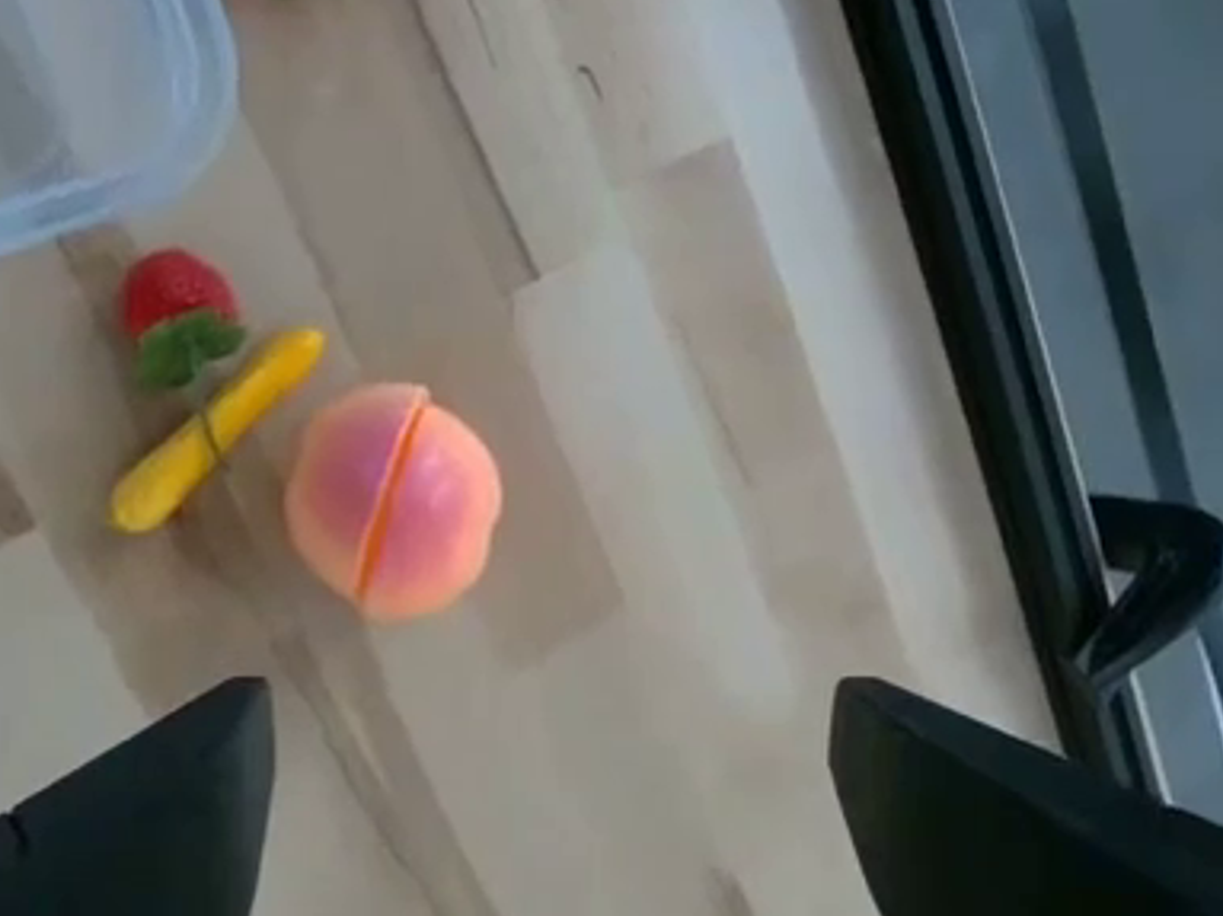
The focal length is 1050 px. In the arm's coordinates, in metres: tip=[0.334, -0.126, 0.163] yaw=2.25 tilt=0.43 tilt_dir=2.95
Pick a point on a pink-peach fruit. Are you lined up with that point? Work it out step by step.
Pink-peach fruit: pixel (397, 502)
Spot straight below the gripper: (326, 574)
Gap right in the image ≈ 0.014 m
Gap up in the image ≈ 0.017 m
Image right, in the arm's axes = (cos(yaw), sin(yaw)) = (cos(2.25), sin(2.25)) = (-0.628, 0.778)
Image up, in the arm's axes = (-sin(yaw), cos(yaw)) = (-0.778, -0.628)
Move = gap right × image right + gap up × image up = 0.014 × (-0.628, 0.778) + 0.017 × (-0.778, -0.628) = (-0.022, 0.000) m
New position = tip + move = (0.334, -0.126) + (-0.022, 0.000) = (0.312, -0.126) m
Distance to move = √((-0.022)² + 0.000²) = 0.022 m
Lined up (within 0.02 m)? 0.022 ≥ 0.02, so no
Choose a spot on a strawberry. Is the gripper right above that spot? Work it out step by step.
Strawberry: pixel (186, 307)
Spot straight below the gripper: (326, 574)
Gap right in the image ≈ -0.030 m
Gap up in the image ≈ 0.062 m
Image right, in the arm's axes = (cos(yaw), sin(yaw)) = (cos(2.25), sin(2.25)) = (-0.628, 0.778)
Image up, in the arm's axes = (-sin(yaw), cos(yaw)) = (-0.778, -0.628)
Move = gap right × image right + gap up × image up = -0.030 × (-0.628, 0.778) + 0.062 × (-0.778, -0.628) = (-0.029, -0.062) m
New position = tip + move = (0.334, -0.126) + (-0.029, -0.062) = (0.305, -0.188) m
Distance to move = √((-0.029)² + (-0.062)²) = 0.068 m
Lined up (within 0.02 m)? 0.068 ≥ 0.02, so no
